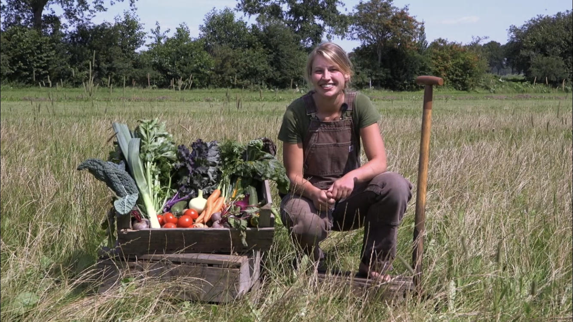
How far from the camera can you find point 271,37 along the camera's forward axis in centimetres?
4038

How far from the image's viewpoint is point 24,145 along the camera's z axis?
171 inches

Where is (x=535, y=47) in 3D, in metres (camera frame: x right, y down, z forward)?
(11.69, -5.32, 26.80)

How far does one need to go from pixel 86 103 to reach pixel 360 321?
980 centimetres

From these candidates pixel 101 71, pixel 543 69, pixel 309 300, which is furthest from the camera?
pixel 101 71

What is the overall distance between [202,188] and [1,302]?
124 cm

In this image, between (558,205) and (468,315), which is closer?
(468,315)

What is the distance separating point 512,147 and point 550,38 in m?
21.9

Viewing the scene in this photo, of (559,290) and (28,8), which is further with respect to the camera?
(28,8)

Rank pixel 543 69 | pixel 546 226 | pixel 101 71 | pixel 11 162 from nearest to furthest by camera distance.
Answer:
pixel 546 226 → pixel 11 162 → pixel 543 69 → pixel 101 71

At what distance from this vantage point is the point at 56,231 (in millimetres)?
2910

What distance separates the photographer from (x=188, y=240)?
2.60 metres

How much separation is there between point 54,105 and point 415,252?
12.0ft

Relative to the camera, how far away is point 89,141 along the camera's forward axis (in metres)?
4.65

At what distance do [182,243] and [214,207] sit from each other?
1.16 feet

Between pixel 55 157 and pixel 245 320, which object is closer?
pixel 245 320

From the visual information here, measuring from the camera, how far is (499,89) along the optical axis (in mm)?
36188

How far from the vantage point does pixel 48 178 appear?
345 centimetres

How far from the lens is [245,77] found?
3438 centimetres

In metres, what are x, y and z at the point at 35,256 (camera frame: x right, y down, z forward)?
(-1.20, 0.46, 2.72)

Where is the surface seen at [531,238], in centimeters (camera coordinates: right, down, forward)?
(129, 41, 302)

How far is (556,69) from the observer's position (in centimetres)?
2103

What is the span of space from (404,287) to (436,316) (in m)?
0.20
